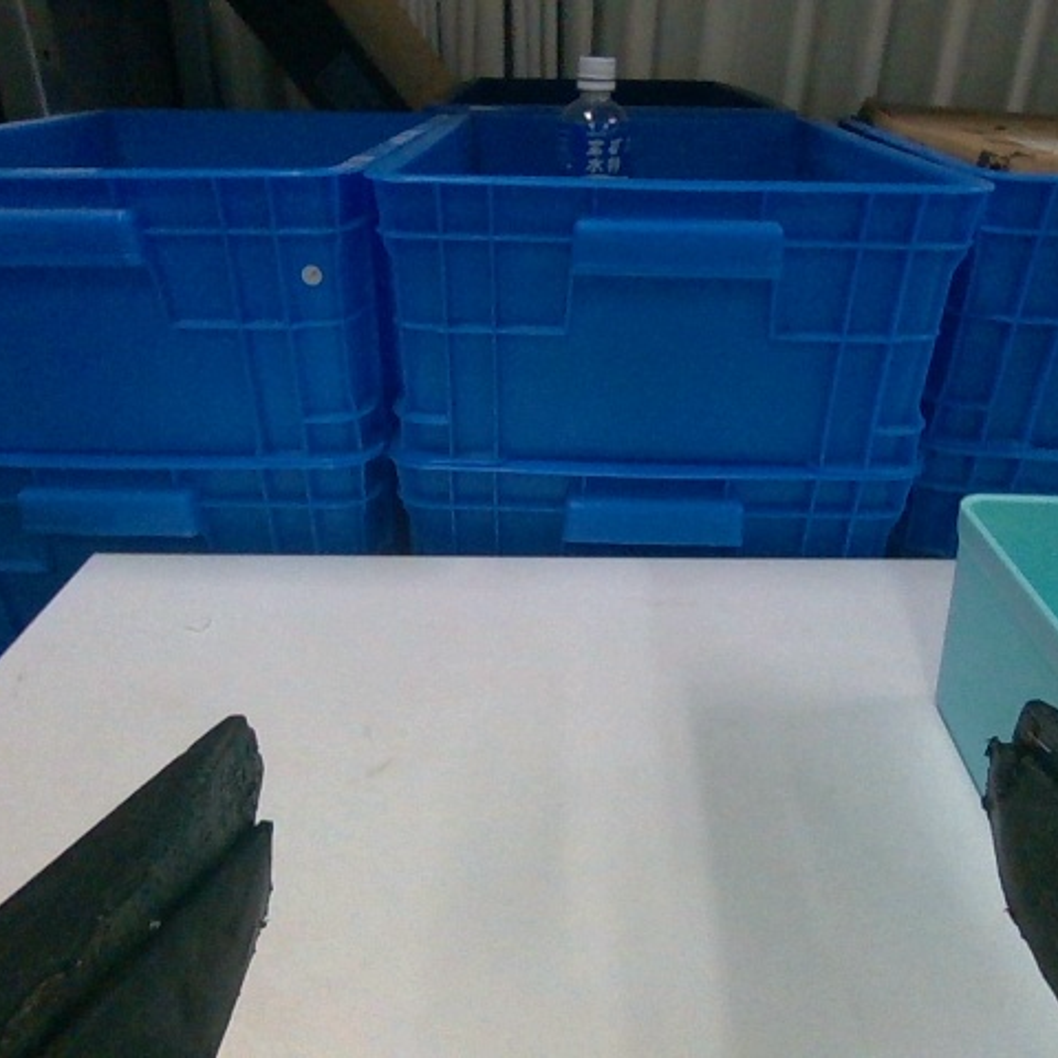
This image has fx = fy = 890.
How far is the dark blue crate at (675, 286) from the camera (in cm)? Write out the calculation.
True size ≈ 29.3 cm
Endpoints: (396, 282), (947, 290)
Size in pixels = √((947 − 396)² + (290 − 282)²) = 551 px
Distance = focal length × true size / size in pixels = 890 × 29.3 / 551 = 47.3 cm
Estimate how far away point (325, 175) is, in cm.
43.9
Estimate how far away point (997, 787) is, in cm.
10.0
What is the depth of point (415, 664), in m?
0.45
